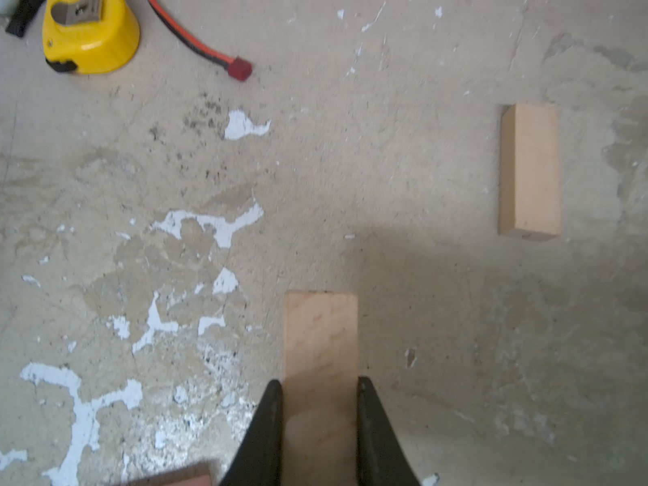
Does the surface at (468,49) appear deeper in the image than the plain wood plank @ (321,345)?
Yep.
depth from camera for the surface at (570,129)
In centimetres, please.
That's 18 cm.
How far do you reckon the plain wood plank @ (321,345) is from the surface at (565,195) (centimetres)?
About 18 cm.
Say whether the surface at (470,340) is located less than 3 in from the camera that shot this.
Nope.
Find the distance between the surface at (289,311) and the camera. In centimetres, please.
Roughly 9 cm from the viewpoint.
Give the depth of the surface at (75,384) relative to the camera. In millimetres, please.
Close to 146 mm.
